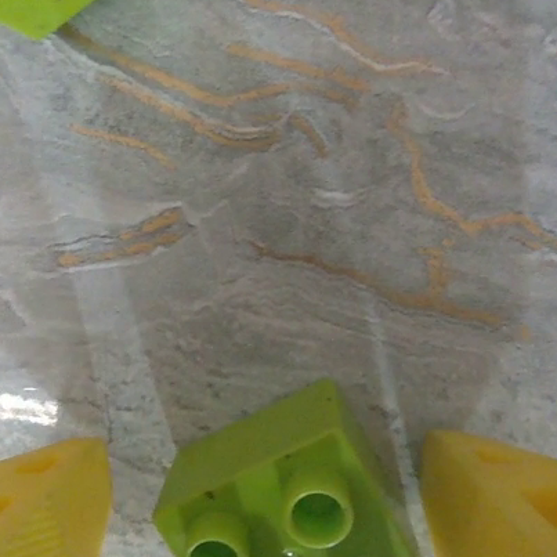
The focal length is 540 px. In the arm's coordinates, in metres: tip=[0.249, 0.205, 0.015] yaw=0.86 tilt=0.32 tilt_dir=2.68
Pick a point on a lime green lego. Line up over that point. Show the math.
Lime green lego: at (285, 498)
Where the gripper would land: (265, 460)
Error right in the image ≈ 0.005 m
Error up in the image ≈ 0.005 m (measured parallel to the ground, though from here the point appears below the landing spot)
Image right, in the arm's axes = (cos(yaw), sin(yaw)) = (cos(0.86), sin(0.86)) = (0.652, 0.758)
Image up, in the arm's axes = (-sin(yaw), cos(yaw)) = (-0.758, 0.652)
Move = error right × image right + error up × image up = 0.005 × (0.652, 0.758) + 0.005 × (-0.758, 0.652) = (-0.001, 0.007) m
Goal = tip + move = (0.249, 0.205) + (-0.001, 0.007) = (0.248, 0.212) m
Distance to move = √((-0.001)² + 0.007²) = 0.007 m
Lined up to begin with (within 0.02 m)? 0.007 < 0.02, so yes
